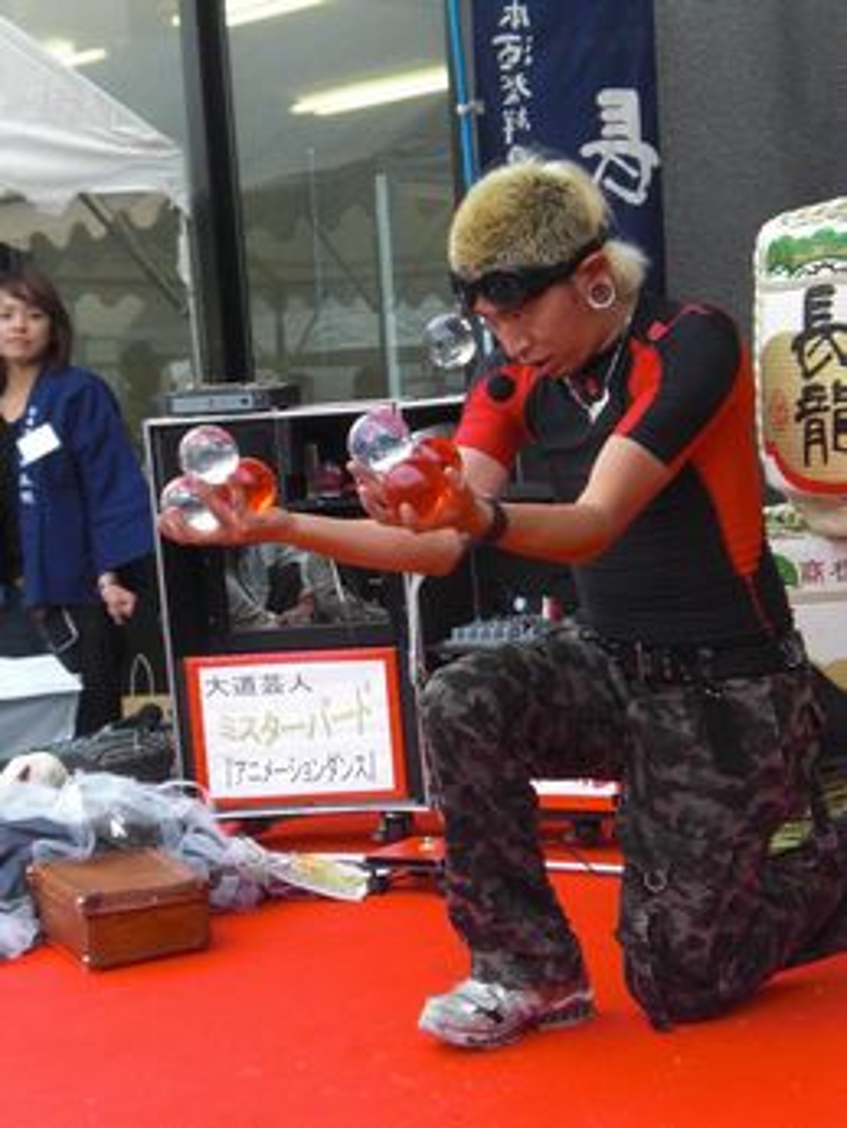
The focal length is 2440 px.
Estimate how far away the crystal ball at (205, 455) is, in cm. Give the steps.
Endpoints: (178, 455), (240, 455)
True span ≈ 7.9 cm
Apparent span = 240 − 178 = 62 px
Depth = focal length × true span / apparent span = 2440 × 7.9 / 62 = 310.9 cm
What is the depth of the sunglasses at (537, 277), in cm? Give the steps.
Endpoints: (450, 284), (605, 242)
True span ≈ 19.6 cm
Apparent span = √((605 − 450)² + (284 − 242)²) = 161 px
Depth = focal length × true span / apparent span = 2440 × 19.6 / 161 = 297.0 cm
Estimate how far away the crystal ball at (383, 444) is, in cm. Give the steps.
Endpoints: (379, 406), (379, 474)
True span ≈ 8.0 cm
Apparent span = 474 − 406 = 68 px
Depth = focal length × true span / apparent span = 2440 × 8.0 / 68 = 287.1 cm
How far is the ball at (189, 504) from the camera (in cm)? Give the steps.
Endpoints: (165, 485), (211, 531)
True span ≈ 8.5 cm
Apparent span = √((211 − 165)² + (531 − 485)²) = 65 px
Depth = focal length × true span / apparent span = 2440 × 8.5 / 65 = 319.1 cm
